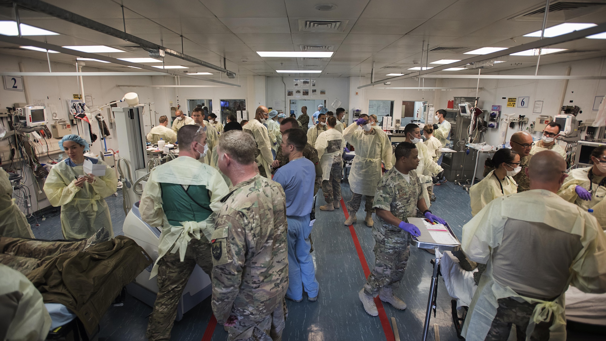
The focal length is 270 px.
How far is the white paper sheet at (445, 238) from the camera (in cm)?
199.8
